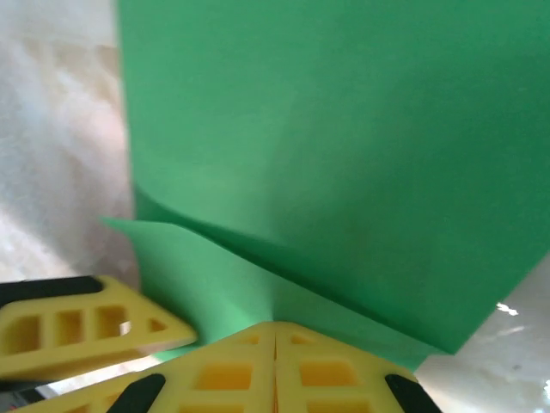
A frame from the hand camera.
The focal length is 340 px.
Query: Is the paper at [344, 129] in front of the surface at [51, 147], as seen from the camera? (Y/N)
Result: Y
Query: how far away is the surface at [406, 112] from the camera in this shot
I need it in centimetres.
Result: 6.1 cm
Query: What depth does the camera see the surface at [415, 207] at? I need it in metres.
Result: 0.066 m
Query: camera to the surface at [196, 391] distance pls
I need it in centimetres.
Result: 5.9 cm
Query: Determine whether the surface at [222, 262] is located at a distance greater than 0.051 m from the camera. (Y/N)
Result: Y
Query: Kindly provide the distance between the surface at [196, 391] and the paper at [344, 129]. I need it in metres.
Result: 0.056 m
